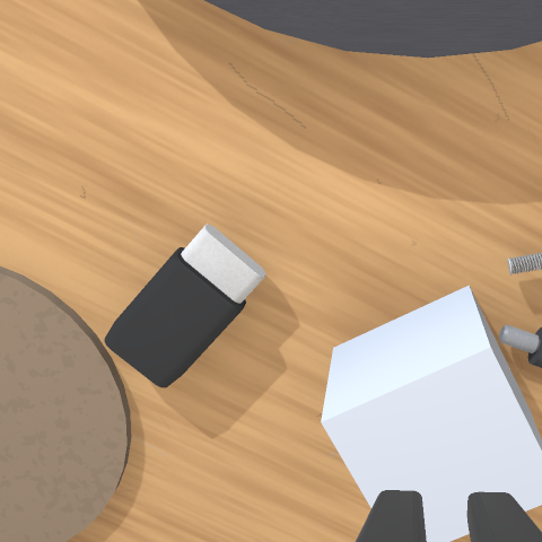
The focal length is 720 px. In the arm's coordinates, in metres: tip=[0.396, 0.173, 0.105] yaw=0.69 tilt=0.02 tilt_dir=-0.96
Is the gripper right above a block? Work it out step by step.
Block: pixel (436, 414)
Where the gripper would land: (415, 280)
Gap right in the picture ≈ 0.003 m
Gap up in the picture ≈ -0.018 m
Picture right, in the arm's axes = (cos(yaw), sin(yaw)) = (cos(0.69), sin(0.69)) = (0.771, 0.637)
Picture up, in the arm's axes = (-sin(yaw), cos(yaw)) = (-0.637, 0.771)
Move = gap right · picture right + gap up · picture up = 0.003 · (0.771, 0.637) + (-0.018) · (-0.637, 0.771) = (0.014, -0.012) m
New position = tip + move = (0.396, 0.173) + (0.014, -0.012) = (0.410, 0.161) m
Length of the move = √(0.014² + (-0.012)²) = 0.018 m
Lined up (within 0.02 m)? 0.018 < 0.02, so yes
